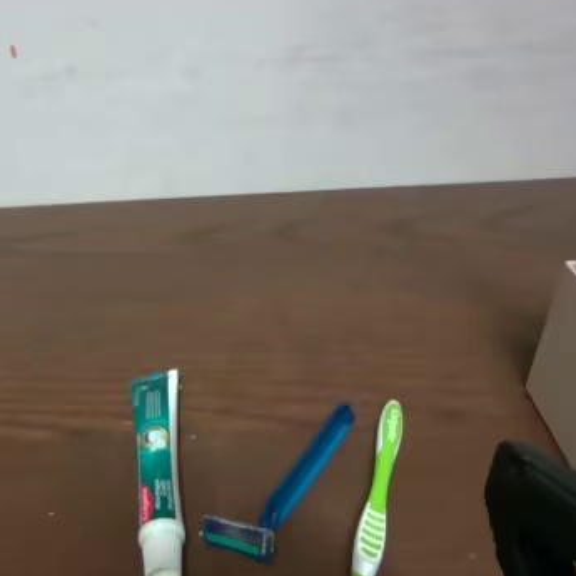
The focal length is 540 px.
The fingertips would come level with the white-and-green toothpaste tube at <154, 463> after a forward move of 140 mm.
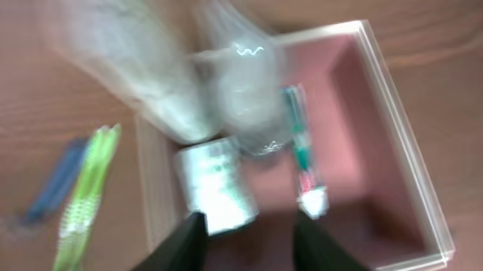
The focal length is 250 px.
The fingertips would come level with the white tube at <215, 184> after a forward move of 121 mm.
